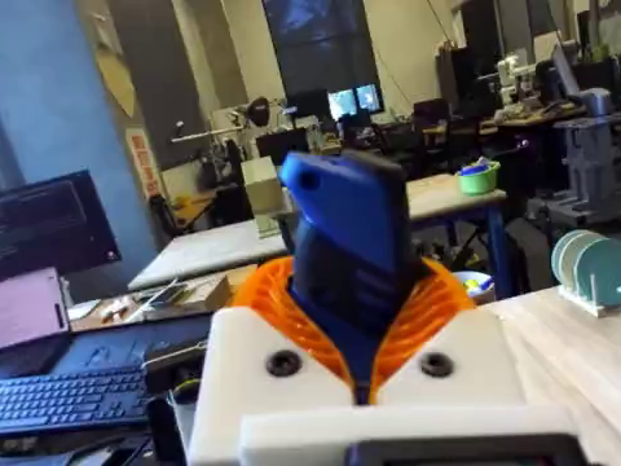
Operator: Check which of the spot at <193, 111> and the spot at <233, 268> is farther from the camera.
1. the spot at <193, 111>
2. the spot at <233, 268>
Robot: 1
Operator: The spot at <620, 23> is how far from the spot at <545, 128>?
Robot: 4 feet
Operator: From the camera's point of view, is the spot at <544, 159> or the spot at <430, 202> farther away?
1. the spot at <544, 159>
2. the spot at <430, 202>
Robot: 1
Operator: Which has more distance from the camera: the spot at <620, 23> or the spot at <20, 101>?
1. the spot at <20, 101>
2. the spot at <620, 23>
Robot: 2
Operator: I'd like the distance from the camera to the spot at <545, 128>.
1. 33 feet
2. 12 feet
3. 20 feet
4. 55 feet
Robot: 2
